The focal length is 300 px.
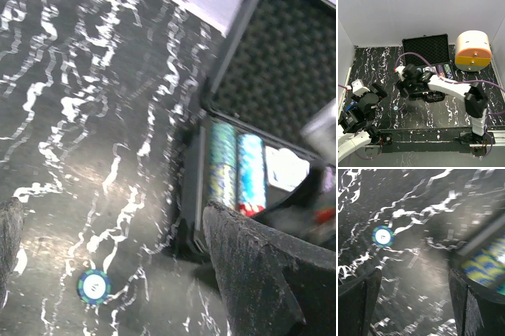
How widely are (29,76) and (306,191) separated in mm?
364

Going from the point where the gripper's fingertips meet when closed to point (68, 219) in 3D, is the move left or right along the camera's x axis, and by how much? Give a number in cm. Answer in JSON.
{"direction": "left", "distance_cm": 9.6}

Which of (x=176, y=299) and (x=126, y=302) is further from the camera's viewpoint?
(x=176, y=299)

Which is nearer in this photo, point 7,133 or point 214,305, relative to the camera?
point 7,133

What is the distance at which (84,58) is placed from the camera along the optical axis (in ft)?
1.506

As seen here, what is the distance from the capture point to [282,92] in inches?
21.07

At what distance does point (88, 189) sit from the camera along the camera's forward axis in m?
0.387

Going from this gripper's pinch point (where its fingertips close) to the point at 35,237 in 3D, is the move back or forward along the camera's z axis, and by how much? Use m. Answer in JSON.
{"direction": "forward", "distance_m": 0.185}

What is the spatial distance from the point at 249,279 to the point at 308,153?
1.687 feet

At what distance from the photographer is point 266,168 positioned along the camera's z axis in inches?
19.40

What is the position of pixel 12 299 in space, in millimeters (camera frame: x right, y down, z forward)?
(-166, 141, 298)

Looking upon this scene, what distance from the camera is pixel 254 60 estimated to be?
50.0 centimetres

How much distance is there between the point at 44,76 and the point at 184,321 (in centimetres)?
38.3

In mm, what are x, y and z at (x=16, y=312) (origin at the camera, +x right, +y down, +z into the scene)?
(-159, 154, 297)

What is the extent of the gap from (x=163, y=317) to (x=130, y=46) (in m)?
0.424

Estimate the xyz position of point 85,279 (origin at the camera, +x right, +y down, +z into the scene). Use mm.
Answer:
(-97, 133, 346)

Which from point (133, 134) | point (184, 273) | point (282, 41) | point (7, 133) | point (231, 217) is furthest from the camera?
point (282, 41)

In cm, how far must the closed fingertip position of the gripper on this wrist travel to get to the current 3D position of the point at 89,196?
25.0

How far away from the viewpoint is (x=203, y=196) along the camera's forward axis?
1.364ft

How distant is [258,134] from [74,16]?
0.356 meters

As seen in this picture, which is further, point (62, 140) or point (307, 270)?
point (62, 140)

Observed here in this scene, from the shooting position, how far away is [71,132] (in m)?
0.404

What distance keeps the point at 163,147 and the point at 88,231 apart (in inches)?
7.05

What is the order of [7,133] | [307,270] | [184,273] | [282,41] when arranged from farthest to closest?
[282,41] → [184,273] → [7,133] → [307,270]

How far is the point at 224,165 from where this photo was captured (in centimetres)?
43.5

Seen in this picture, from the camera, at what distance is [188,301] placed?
407 millimetres

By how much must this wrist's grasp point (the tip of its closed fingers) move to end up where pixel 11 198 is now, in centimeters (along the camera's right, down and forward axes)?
(-15.7, 1.8, 18.5)
